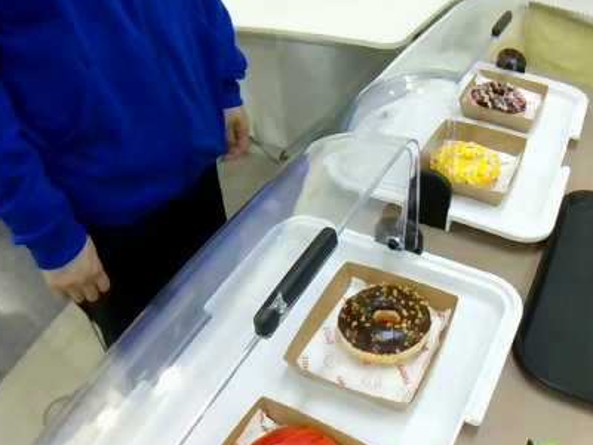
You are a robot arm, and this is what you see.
Operator: Width of the chocolate donut at (386, 318) greater than 17 cm?
Robot: no
Operator: Give the depth of the chocolate donut at (386, 318) relative to the camera. A rough figure will do.
Robot: 54 cm
